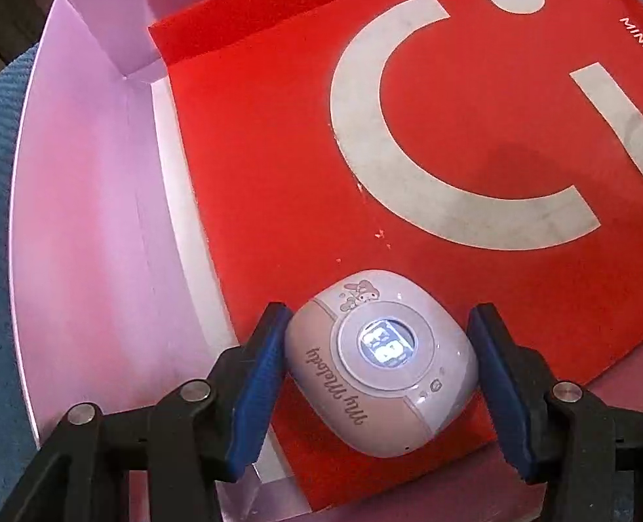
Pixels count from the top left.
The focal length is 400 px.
I want to know how far the spot at pixel x=218, y=169 is from the spot at pixel x=617, y=76. I need it in mm.
=> 174mm.
what depth is the spot at pixel x=617, y=76 at
I need it in mm.
=> 123mm.
Camera distance of the spot at pixel x=405, y=509 in mm?
=> 105mm.
